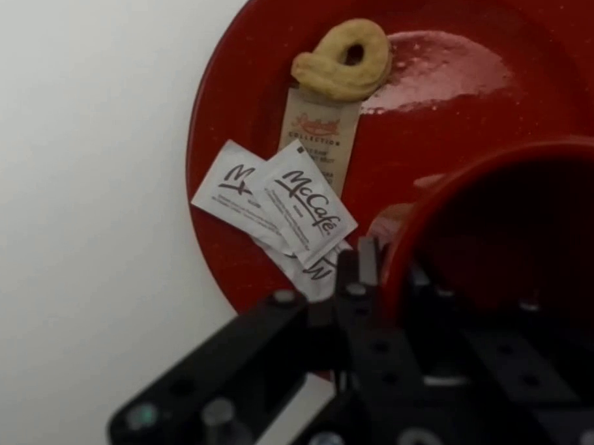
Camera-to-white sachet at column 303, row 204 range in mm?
266 mm
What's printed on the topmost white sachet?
The word McCafé in dark lettering
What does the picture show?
A red plate on a white surface holds a looped biscuit, a brown sachet and some white sachets, with a red rounded object and a black gripper in front.
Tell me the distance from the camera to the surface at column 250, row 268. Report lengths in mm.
272 mm
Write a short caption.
A biscuit and sachets on a red plate, seen past a black gripper.
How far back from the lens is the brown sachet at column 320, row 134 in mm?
270 mm
